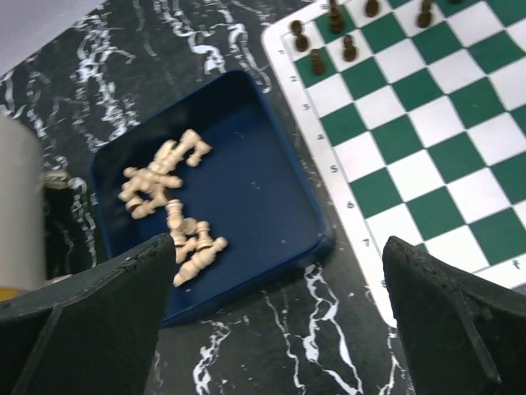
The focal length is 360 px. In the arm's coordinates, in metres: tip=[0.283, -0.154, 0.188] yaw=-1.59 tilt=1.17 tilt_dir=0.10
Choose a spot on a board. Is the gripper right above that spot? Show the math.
Board: at (470, 127)
Spot straight below the gripper: (334, 273)
Gap right in the image ≈ 0.124 m
Gap up in the image ≈ 0.120 m
Image right, in the arm's axes = (cos(yaw), sin(yaw)) = (cos(-1.59), sin(-1.59)) = (-0.019, -1.000)
Image up, in the arm's axes = (-sin(yaw), cos(yaw)) = (1.000, -0.019)
Move = gap right × image right + gap up × image up = 0.124 × (-0.019, -1.000) + 0.120 × (1.000, -0.019) = (0.118, -0.126) m
Target = tip + move = (0.283, -0.154) + (0.118, -0.126) = (0.401, -0.280) m
Distance to move = √(0.118² + (-0.126)²) = 0.173 m
Lined up (within 0.02 m)? 0.173 ≥ 0.02, so no
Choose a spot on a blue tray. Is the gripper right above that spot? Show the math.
Blue tray: at (245, 192)
Spot straight below the gripper: (334, 273)
Gap right in the image ≈ -0.085 m
Gap up in the image ≈ 0.079 m
Image right, in the arm's axes = (cos(yaw), sin(yaw)) = (cos(-1.59), sin(-1.59)) = (-0.019, -1.000)
Image up, in the arm's axes = (-sin(yaw), cos(yaw)) = (1.000, -0.019)
Move = gap right × image right + gap up × image up = -0.085 × (-0.019, -1.000) + 0.079 × (1.000, -0.019) = (0.081, 0.083) m
Target = tip + move = (0.283, -0.154) + (0.081, 0.083) = (0.364, -0.071) m
Distance to move = √(0.081² + 0.083²) = 0.116 m
Lined up (within 0.02 m)? 0.116 ≥ 0.02, so no
